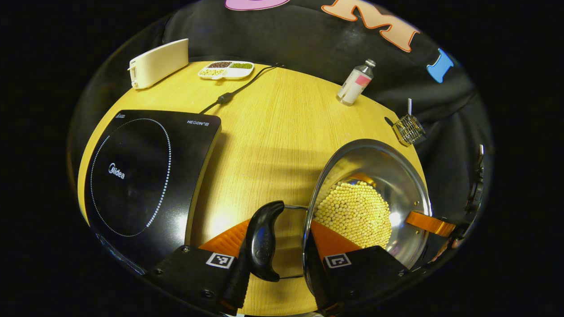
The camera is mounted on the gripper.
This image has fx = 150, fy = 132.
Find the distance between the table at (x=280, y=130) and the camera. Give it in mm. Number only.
251
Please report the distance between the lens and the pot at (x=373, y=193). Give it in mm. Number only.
197
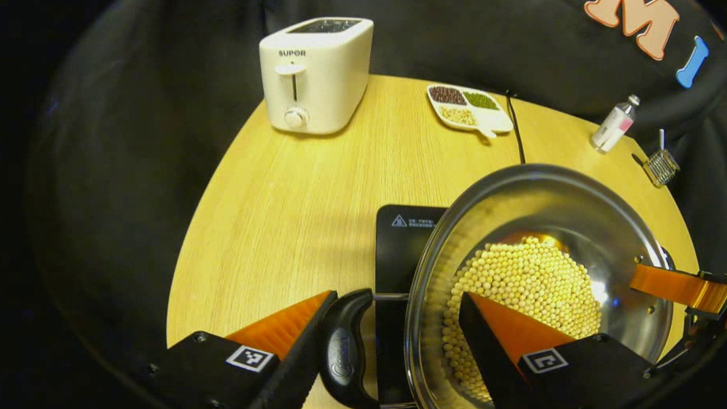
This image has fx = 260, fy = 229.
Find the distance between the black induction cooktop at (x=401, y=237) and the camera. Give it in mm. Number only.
220
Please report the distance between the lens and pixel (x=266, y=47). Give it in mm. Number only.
231
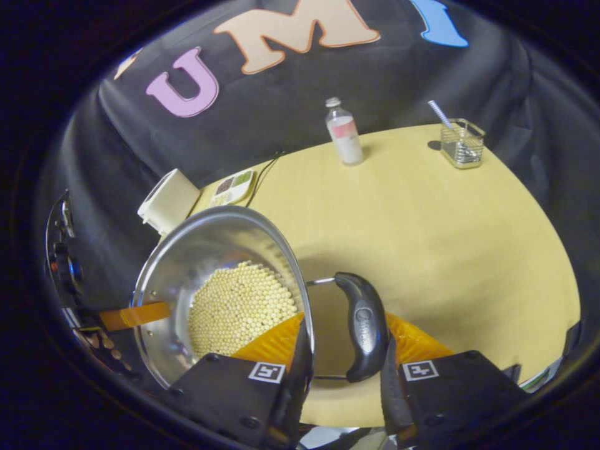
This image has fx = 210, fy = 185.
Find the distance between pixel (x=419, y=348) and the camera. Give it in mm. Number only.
73
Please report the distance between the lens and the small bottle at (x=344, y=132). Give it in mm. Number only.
395
